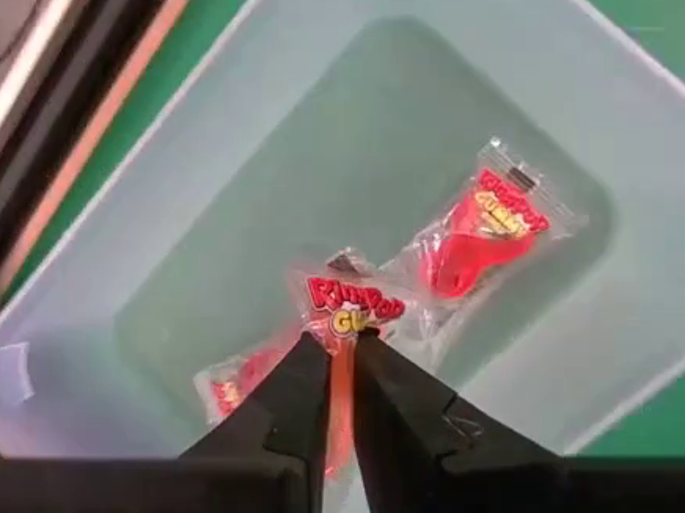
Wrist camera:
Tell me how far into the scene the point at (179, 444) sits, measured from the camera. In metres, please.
about 0.196 meters
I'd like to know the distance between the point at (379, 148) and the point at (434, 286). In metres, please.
about 0.051 meters
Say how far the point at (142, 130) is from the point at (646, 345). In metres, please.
about 0.197 meters
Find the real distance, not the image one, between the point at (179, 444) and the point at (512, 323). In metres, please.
about 0.135 meters
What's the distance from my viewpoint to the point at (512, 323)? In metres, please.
about 0.183 meters
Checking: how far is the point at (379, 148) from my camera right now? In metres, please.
about 0.180 meters
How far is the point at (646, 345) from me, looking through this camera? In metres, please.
about 0.180 meters
